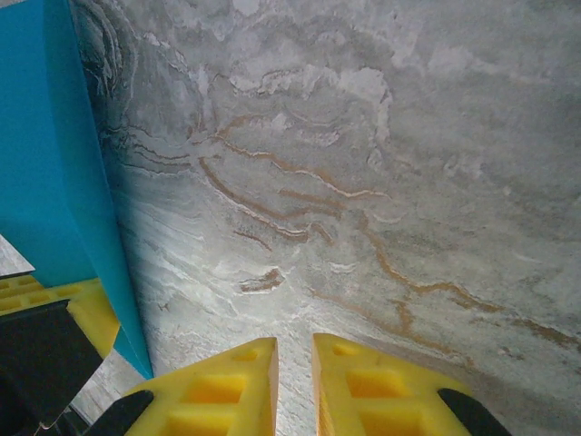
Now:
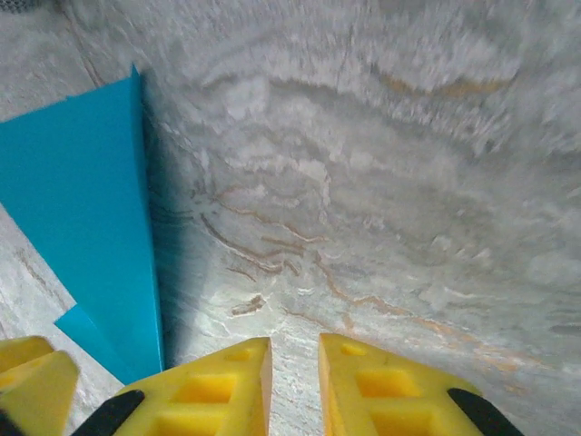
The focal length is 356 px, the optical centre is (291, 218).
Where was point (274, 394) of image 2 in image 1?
[292, 394]
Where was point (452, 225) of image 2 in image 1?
out of view
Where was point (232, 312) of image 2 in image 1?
[241, 288]
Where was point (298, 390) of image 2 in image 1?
hidden
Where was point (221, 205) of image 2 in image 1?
[226, 146]
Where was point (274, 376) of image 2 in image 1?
[292, 374]
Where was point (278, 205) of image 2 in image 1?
[305, 143]
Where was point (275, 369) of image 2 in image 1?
[296, 364]
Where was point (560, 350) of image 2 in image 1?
out of view
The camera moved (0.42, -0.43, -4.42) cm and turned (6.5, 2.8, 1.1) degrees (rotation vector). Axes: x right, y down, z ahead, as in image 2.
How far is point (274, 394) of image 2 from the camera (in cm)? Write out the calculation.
In image 1: (292, 394)
Lens distortion: small
Corrected for the turn = (292, 394) rotated by (-6.5, -2.8, -1.1) degrees = (278, 448)
Disparity in y = 448 - 394 = 54 px
Pixels from centre = 448 - 218 = 230 px
Depth = (focal length * move down - pixels from centre * move ahead) / disparity = (356 * (-0.43) - 230 * (-4.42)) / 54 = (-153.08 - (-1016.6)) / 54 = 863.52 / 54 = 16.0 cm
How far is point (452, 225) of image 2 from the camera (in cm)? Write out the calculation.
In image 1: out of view, so can't triangulate
Depth by eye ~ 10.5 cm
